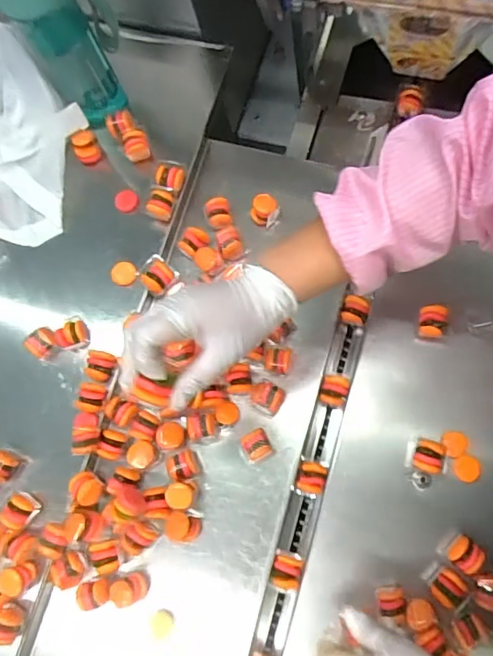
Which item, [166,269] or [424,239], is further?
[166,269]

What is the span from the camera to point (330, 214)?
1.263ft

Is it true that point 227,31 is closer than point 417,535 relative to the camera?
No

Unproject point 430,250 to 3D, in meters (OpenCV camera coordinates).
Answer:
(0.152, -0.063, 0.395)

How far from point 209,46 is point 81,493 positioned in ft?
2.013

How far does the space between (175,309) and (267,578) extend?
333 mm

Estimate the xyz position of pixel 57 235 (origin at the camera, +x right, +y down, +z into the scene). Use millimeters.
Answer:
(-238, -115, 657)

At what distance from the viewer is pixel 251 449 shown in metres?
0.533

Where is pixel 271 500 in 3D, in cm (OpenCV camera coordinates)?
(2.8, 19.2, 53.5)

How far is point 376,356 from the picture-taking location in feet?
1.879

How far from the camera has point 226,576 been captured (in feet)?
1.734

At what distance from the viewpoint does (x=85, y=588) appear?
0.513 m

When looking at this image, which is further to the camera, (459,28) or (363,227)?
(459,28)

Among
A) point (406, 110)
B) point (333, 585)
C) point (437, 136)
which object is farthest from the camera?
point (406, 110)

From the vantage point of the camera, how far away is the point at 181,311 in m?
0.373

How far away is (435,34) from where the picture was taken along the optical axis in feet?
1.769

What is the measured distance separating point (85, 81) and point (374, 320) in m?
0.454

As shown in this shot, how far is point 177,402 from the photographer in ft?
1.254

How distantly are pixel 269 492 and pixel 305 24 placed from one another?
59.0cm

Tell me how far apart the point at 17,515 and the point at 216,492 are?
209 millimetres

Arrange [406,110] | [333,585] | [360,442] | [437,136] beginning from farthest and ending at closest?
[406,110]
[360,442]
[333,585]
[437,136]

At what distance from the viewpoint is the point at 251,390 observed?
55.7 cm

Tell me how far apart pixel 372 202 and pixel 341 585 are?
0.392 meters
